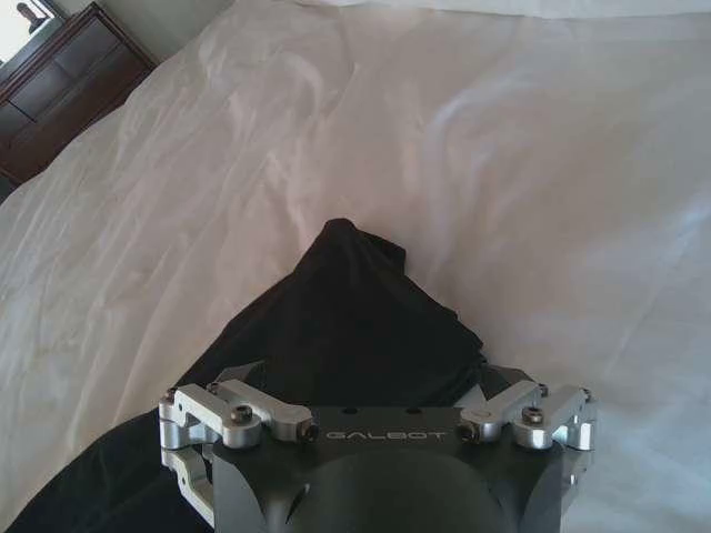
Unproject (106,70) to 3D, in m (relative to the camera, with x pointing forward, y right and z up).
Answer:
(2.518, -1.433, 1.170)

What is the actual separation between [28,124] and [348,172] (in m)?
2.939

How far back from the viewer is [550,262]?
242 mm

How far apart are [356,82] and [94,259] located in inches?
17.67

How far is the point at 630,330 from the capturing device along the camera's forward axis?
0.200 metres

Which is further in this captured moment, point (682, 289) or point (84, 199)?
point (84, 199)

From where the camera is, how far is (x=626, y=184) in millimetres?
240

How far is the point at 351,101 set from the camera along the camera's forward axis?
1.461ft

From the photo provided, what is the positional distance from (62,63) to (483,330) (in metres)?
3.019

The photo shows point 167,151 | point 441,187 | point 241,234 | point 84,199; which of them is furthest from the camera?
point 84,199

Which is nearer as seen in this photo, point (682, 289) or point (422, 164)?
point (682, 289)

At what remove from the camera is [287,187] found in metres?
0.444

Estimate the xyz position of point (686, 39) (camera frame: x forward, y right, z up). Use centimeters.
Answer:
(26.6, 20.6, 14.2)

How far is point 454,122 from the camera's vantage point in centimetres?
35.4

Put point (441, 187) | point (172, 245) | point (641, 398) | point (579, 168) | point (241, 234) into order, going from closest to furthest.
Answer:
point (641, 398) → point (579, 168) → point (441, 187) → point (241, 234) → point (172, 245)

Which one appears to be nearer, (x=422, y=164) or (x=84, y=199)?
(x=422, y=164)

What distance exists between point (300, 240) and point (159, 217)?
0.995 ft

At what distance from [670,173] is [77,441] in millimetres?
501

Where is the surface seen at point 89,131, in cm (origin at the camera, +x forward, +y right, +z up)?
(132.4, -80.4, 42.7)

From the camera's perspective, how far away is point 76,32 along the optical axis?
7.814 feet

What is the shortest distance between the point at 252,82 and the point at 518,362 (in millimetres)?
642

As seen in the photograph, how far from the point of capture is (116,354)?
44.7 cm

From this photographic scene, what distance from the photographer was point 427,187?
332 millimetres
